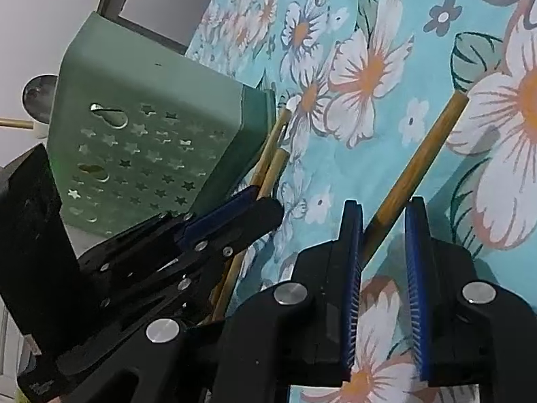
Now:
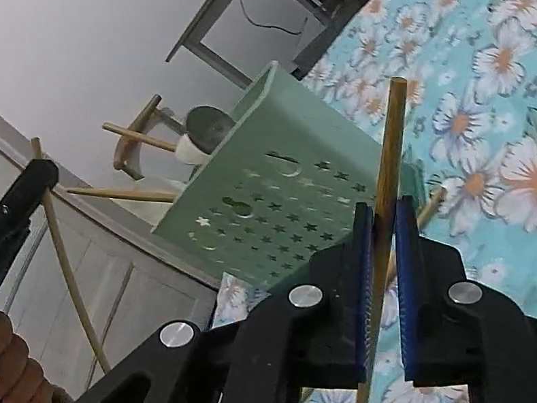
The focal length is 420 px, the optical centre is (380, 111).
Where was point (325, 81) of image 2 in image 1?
[213, 23]
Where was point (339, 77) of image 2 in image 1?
[223, 15]
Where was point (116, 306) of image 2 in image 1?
hidden
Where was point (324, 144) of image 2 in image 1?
[139, 85]
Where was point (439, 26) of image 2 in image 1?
out of view
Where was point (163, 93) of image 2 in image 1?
hidden
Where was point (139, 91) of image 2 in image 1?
hidden
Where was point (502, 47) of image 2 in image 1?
out of view
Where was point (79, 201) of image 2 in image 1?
hidden
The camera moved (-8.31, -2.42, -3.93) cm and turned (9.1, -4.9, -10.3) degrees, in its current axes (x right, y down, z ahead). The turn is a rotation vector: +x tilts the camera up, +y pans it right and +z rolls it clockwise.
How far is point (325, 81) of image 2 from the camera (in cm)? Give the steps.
Match in image 1: (213, 23)
Lens distortion: too large to triangulate
Depth by eye: about 59.5 cm
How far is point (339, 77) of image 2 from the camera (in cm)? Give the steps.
Match in image 1: (223, 15)
Lens distortion: too large to triangulate
Depth by eye: about 56.6 cm
